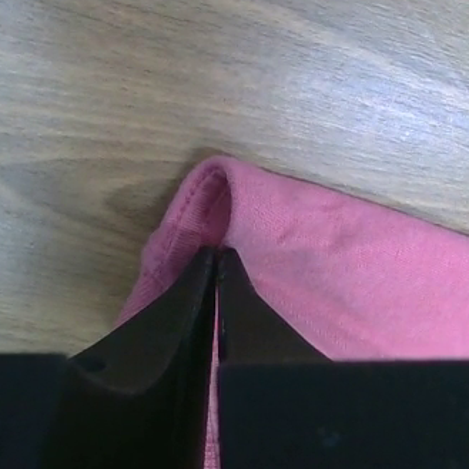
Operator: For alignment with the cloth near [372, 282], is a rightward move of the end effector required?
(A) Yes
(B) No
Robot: A
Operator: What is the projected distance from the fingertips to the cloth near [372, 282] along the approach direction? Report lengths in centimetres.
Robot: 0.5 cm
